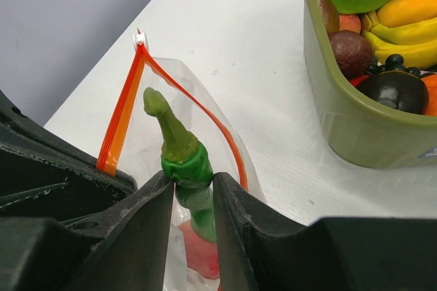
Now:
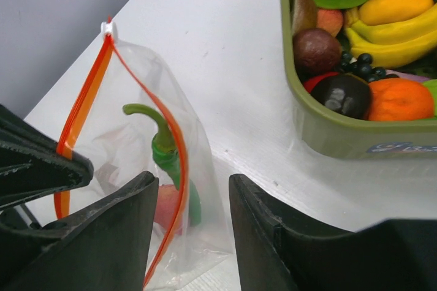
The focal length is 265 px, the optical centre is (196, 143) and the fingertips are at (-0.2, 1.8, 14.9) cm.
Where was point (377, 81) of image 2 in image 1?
[425, 77]
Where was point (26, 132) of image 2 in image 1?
[59, 145]
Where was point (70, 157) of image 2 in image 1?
[113, 173]
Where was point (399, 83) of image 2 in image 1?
out of view
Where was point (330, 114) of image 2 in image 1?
[390, 113]
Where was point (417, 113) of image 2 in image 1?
out of view
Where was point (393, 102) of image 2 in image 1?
out of view
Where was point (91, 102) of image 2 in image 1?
[130, 109]
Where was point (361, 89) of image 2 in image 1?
[415, 84]
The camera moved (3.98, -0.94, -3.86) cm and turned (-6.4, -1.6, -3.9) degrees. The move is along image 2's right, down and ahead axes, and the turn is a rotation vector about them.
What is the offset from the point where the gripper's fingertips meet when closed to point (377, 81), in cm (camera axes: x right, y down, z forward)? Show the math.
Match in image 1: (425, 77)
Lens distortion: small
With the camera's turn undone = (425, 77) rotated by (6.4, 1.6, 3.9) degrees = (451, 60)
Disparity in x = 451 - 377 = 74 px
Pixels from centre = 451 - 196 = 255 px
Depth = (focal length * move right - pixels from centre * move ahead) / disparity = (265 * 3.98 - 255 * (-3.86)) / 74 = (1054.7 - (-984.3)) / 74 = 2039 / 74 = 27.6 cm
Right of the camera: about 19.0 cm
Down from the camera: about -6.4 cm
From the fingertips = (right, down, depth) - fingertips = (19.0, -6.4, 27.6) - (-0.2, 1.8, 14.9) = (19.2, -8.2, 12.7) cm
Would closing now pinch that exact spot? no
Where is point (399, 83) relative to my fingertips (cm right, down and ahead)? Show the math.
Match in image 1: out of view, so can't triangulate
Depth by eye: about 26.0 cm
Right of the camera: about 20.2 cm
Down from the camera: about -5.9 cm
From the fingertips = (right, down, depth) - fingertips = (20.2, -5.9, 26.0) - (-0.2, 1.8, 14.9) = (20.4, -7.7, 11.1) cm
Would closing now pinch that exact spot? no
